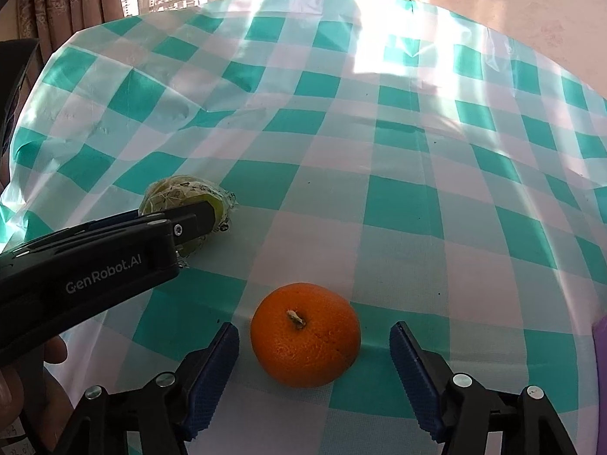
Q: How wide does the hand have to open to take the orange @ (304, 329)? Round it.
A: 4 cm.
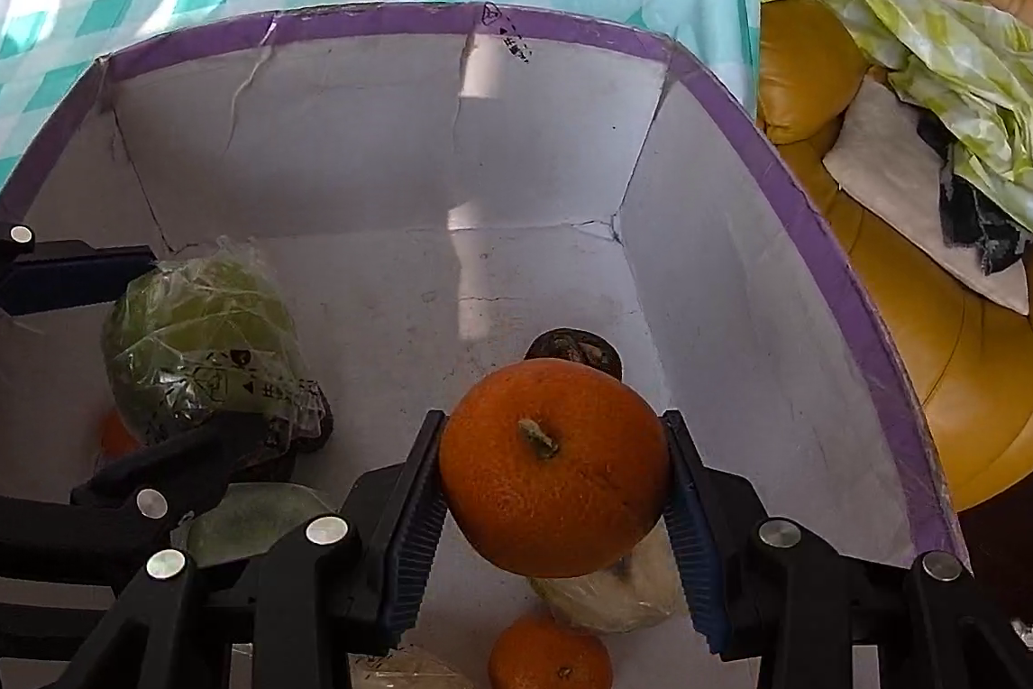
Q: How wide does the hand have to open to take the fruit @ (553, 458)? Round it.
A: 4 cm.
